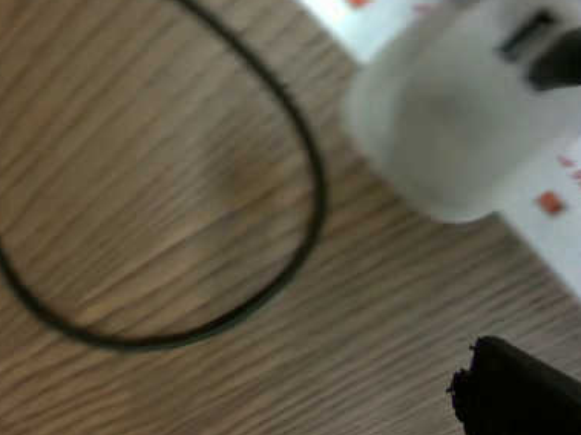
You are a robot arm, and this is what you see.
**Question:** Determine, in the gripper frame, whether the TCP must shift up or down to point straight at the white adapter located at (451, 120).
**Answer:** Go up.

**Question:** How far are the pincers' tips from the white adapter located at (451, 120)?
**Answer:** I estimate 7.7 centimetres.

